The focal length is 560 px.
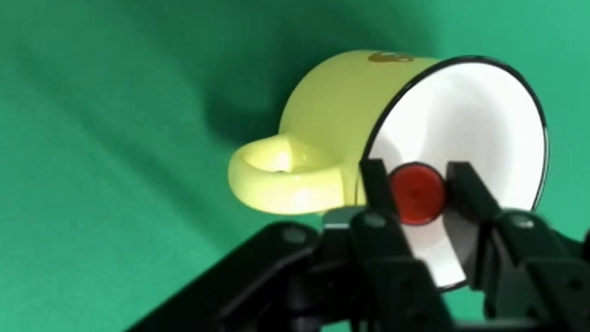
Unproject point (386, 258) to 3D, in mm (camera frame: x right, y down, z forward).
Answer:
(18, 18, 108)

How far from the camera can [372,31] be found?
27.7 cm

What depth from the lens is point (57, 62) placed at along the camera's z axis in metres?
0.220

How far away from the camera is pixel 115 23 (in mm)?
224

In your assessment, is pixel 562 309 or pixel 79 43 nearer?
pixel 562 309

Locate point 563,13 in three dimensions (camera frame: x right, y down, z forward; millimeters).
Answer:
(163, -93, 330)

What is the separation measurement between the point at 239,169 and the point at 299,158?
0.031m

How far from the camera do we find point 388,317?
0.294 ft

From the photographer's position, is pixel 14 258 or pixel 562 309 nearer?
pixel 562 309

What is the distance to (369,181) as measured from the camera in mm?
152

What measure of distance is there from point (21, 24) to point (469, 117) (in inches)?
7.51

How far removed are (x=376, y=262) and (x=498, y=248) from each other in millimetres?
34

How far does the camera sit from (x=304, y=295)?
120 mm

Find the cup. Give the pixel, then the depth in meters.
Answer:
(330, 101), 0.234 meters

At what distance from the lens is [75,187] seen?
237 mm

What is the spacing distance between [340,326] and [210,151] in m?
0.134

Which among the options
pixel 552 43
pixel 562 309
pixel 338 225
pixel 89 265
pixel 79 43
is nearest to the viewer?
pixel 562 309

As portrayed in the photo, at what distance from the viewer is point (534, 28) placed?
1.062 feet
